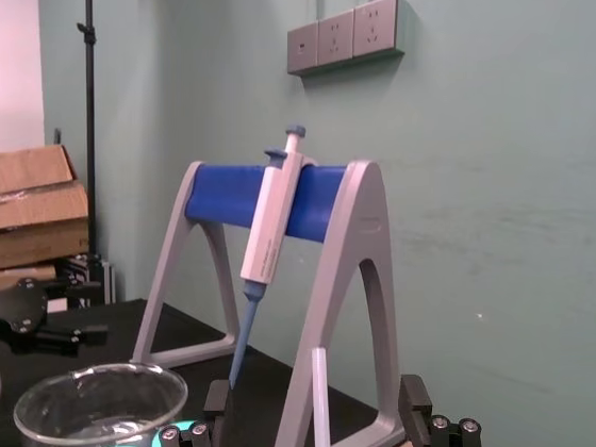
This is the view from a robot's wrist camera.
Question: camera to the surface at (67, 18) distance pls
Report lengths in metres.
Answer: 1.96 m

Question: How far do you reckon the surface at (454, 287) is from the surface at (194, 65)? Report lengths in metres.
Answer: 0.94 m

Question: the depth at the surface at (147, 169)? Report lengths in metres.
Answer: 1.44 m

Question: Determine the distance from the surface at (77, 304) to the surface at (186, 12). Report lengths in metres.
Answer: 1.16 m

Question: Estimate the distance from the camera to the surface at (454, 287). Report lengths in metres.
Answer: 0.68 m

Question: Is the surface at (77, 304) in front of the surface at (186, 12), as seen from the camera?
Answer: no

Question: Depth estimate for the surface at (513, 209), please. Report lengths in metres.
Answer: 0.61 m

Question: Say the depth of the surface at (194, 65). Report lengths in metres.
Answer: 1.20 m

